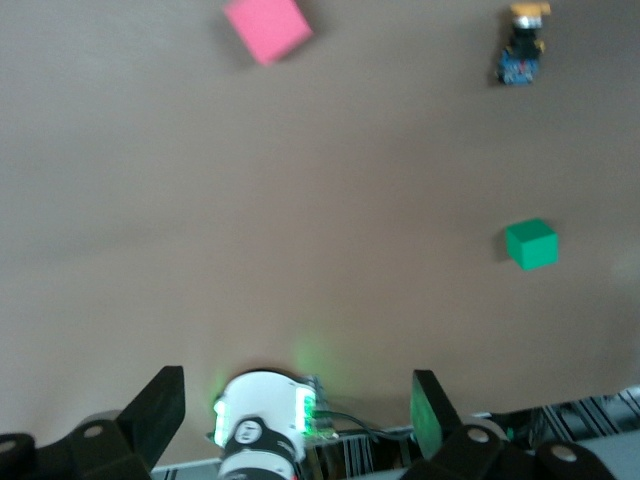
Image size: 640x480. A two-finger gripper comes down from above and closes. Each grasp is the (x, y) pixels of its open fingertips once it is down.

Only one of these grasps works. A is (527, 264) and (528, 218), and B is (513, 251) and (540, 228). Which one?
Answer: A

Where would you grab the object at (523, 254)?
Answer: [[504, 259], [550, 219]]

